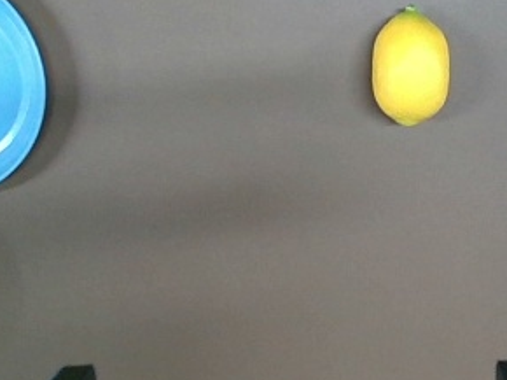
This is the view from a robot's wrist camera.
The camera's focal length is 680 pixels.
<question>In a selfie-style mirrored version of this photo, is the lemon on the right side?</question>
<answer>No.</answer>
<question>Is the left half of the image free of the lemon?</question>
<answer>Yes.</answer>
